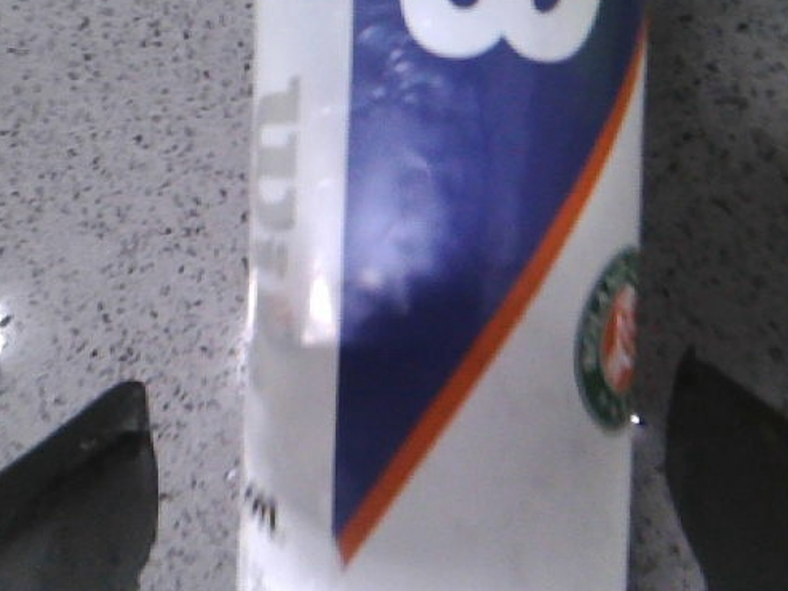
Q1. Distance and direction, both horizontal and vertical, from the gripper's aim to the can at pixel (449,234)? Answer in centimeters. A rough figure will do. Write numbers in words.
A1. right: one centimetre; up: three centimetres

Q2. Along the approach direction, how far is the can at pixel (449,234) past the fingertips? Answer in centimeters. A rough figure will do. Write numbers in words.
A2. one centimetre

